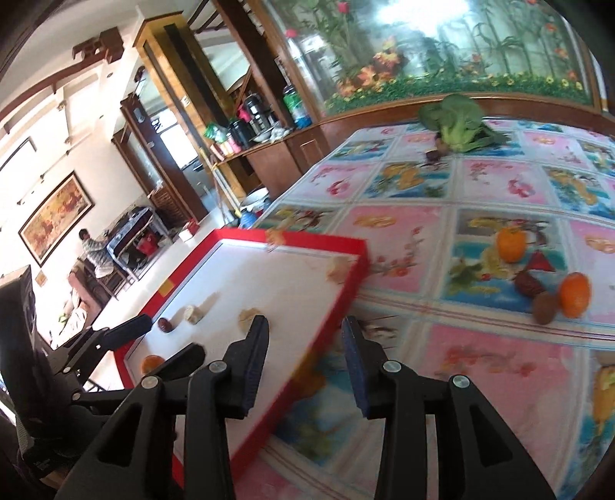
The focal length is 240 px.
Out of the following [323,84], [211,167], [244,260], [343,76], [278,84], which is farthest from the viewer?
[211,167]

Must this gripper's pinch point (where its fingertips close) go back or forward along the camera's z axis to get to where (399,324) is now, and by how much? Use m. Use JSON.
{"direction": "forward", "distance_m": 0.033}

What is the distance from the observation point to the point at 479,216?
19.6cm

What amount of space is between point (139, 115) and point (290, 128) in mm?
2823

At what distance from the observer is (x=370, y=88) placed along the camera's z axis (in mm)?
990

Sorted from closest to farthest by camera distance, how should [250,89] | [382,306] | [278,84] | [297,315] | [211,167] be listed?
[382,306]
[297,315]
[278,84]
[250,89]
[211,167]

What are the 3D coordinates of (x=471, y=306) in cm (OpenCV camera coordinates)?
(12.3, 3.4, 14.1)

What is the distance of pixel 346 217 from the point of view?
29.8cm

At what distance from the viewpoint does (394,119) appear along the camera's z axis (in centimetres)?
100.8

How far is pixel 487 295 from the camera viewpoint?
139 mm

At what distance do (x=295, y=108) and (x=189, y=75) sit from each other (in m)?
1.168

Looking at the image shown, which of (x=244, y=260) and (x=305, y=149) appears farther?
(x=305, y=149)

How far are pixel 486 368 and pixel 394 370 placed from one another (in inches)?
3.68

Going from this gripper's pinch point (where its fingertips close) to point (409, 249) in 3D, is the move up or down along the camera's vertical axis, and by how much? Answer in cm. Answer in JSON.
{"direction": "up", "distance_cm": 4.6}

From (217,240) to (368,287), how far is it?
0.837 ft

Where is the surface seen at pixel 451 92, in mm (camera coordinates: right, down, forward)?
(713, -813, 768)

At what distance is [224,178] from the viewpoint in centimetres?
196.2

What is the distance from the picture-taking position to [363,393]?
0.069 m

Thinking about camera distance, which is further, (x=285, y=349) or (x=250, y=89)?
(x=250, y=89)

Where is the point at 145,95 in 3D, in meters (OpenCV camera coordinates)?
(-2.902, -2.986, 2.782)

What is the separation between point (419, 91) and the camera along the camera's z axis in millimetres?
866

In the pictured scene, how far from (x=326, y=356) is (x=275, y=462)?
0.090 metres

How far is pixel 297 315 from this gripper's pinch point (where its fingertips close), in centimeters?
7.7

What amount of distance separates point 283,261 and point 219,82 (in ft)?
7.302

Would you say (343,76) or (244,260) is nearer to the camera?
(244,260)

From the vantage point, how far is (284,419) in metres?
0.140

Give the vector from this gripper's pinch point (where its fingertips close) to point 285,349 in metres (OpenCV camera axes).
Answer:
(-0.016, 0.036, 0.053)
